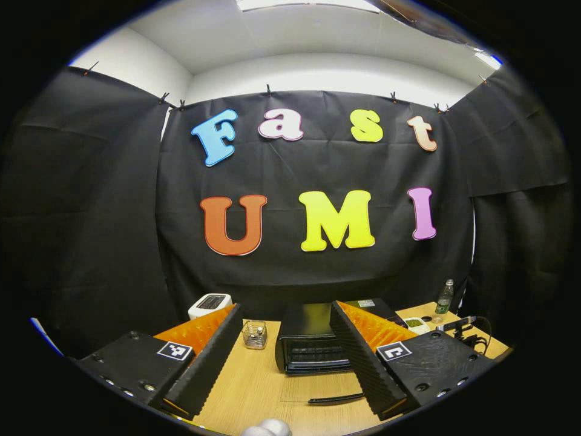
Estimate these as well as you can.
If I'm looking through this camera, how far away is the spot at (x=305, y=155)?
811 mm
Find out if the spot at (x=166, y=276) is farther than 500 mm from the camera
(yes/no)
Yes
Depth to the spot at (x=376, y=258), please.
749 mm
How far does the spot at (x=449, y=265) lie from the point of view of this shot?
714 mm
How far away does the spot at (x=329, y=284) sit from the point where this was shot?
737 mm
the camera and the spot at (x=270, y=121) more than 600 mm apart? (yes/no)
Yes
